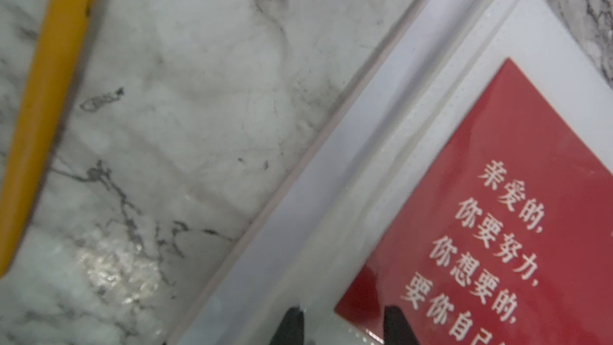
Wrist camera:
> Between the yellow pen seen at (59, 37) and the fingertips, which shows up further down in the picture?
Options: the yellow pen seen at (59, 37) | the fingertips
the fingertips
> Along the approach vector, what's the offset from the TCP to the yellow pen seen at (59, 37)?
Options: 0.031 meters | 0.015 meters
0.015 meters
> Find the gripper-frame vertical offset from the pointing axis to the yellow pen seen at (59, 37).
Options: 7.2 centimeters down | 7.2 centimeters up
7.2 centimeters up
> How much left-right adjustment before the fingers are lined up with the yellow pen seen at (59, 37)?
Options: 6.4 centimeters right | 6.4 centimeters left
6.4 centimeters left
